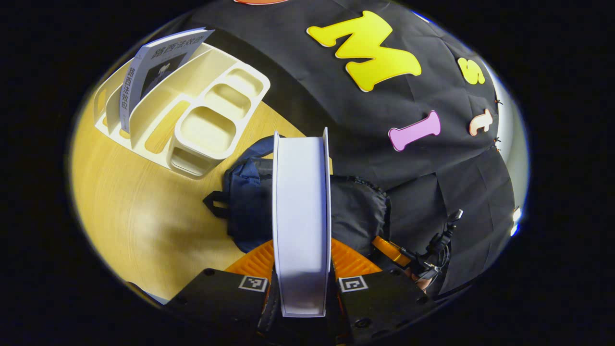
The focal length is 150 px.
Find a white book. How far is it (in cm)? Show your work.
Position in the image: (301, 185)
Endpoints: (272, 222), (330, 222)
Apparent span = 330 − 272 = 58 px
Actual span ≈ 4.3 cm
Depth = focal length × actual span ÷ apparent span = 150 × 4.3 ÷ 58 = 11.1 cm
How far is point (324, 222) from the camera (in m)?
0.107
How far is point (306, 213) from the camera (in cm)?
11.0
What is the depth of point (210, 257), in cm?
22.9
